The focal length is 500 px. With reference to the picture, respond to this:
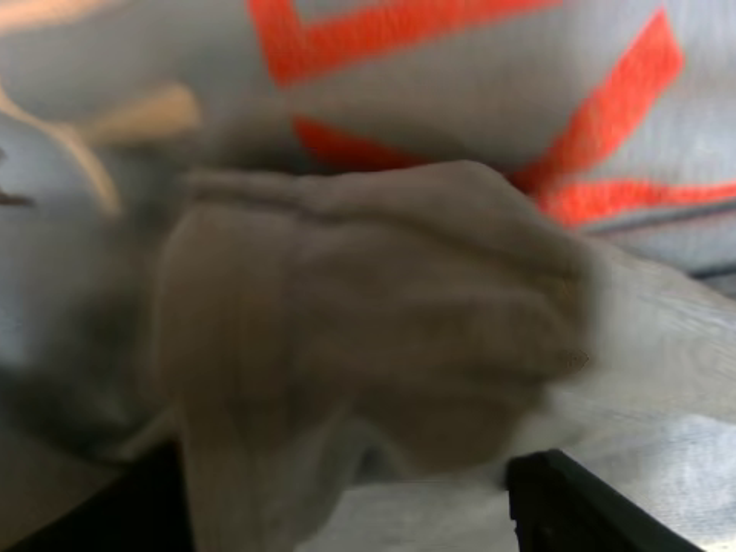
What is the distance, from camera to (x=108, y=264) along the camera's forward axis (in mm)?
86

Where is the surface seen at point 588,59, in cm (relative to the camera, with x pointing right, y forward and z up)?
(3.2, 7.2, 3.1)

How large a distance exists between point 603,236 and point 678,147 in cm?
1.6

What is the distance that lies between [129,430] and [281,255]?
1.83 inches

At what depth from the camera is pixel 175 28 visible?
0.077 m

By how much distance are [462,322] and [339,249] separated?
22mm

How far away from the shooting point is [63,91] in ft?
0.264

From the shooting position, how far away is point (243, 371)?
7.6 centimetres

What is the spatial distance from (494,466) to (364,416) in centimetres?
2.6

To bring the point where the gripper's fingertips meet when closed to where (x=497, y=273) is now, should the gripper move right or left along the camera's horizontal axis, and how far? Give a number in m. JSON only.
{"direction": "right", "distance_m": 0.021}

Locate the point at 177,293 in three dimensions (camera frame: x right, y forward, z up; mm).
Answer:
(-30, 79, -3)

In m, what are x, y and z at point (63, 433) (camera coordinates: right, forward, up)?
(-0.056, 0.091, -0.029)

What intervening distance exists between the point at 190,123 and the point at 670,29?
0.238ft

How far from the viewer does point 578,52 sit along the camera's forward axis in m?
0.072

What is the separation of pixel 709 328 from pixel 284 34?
0.080 meters

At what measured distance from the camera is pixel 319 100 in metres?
0.075

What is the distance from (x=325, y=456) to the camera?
0.259 feet

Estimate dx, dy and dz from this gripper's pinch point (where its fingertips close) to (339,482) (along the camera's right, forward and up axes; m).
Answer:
(-0.004, -0.013, 0.000)

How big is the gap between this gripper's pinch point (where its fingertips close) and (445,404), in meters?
0.025

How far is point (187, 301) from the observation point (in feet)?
0.255

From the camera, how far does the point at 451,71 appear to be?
0.074 m
